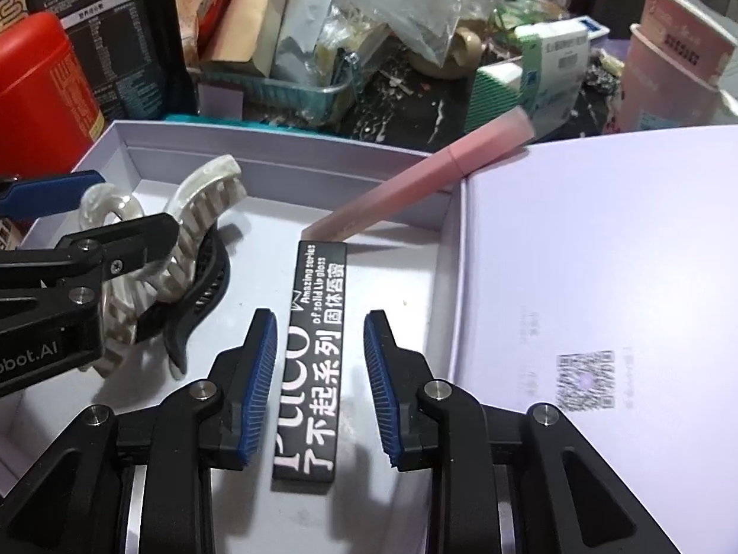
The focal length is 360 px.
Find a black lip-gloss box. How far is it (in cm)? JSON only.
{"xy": [311, 352], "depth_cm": 15.2}
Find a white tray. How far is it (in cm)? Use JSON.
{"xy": [268, 154], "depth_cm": 20.0}
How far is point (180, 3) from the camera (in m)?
0.309
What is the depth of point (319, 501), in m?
0.126
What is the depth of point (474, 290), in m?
0.122
